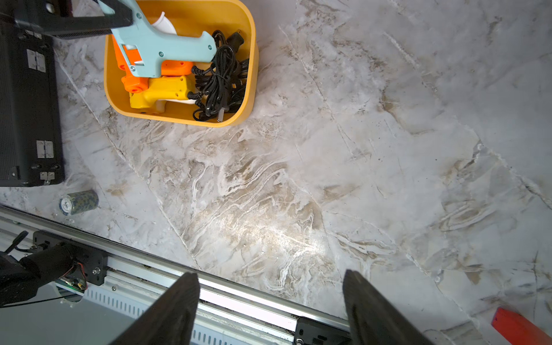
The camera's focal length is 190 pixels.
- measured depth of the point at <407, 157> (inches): 11.3
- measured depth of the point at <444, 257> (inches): 11.3
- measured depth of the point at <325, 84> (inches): 11.9
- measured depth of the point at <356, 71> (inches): 11.5
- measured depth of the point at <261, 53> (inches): 12.6
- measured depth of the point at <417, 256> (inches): 11.6
